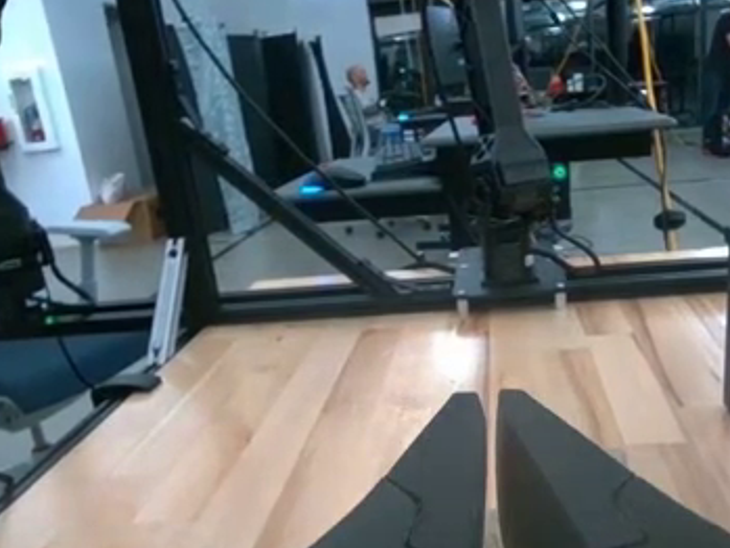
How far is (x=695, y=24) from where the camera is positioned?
3.957m

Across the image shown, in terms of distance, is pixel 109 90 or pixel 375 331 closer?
pixel 375 331

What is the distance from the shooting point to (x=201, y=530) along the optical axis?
42.5 cm

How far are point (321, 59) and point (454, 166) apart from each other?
3368 mm

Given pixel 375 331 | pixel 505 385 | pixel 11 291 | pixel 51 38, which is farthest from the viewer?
pixel 51 38

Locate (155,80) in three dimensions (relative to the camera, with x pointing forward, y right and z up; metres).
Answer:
(0.742, -0.216, 0.202)

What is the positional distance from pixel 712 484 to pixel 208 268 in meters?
0.587

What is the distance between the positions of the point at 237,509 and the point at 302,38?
13.974 ft

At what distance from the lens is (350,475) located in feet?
1.514

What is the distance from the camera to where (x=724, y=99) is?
13.065 ft

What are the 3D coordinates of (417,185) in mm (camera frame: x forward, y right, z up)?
(1272, 101, 164)

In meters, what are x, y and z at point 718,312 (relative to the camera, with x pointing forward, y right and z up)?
(0.651, 0.356, -0.039)

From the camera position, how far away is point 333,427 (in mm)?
532

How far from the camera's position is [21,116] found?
172.15 inches

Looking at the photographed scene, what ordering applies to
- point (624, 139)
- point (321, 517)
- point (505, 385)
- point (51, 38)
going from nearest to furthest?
point (321, 517), point (505, 385), point (624, 139), point (51, 38)

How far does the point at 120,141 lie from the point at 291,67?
1.379m

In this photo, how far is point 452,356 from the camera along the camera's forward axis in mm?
640

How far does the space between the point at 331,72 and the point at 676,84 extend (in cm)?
214.3

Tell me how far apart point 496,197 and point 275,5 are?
4.015m

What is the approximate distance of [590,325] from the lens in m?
0.668

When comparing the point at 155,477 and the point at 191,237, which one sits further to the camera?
the point at 191,237

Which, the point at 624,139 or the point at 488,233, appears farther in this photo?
the point at 624,139

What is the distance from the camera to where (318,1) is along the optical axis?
4301mm
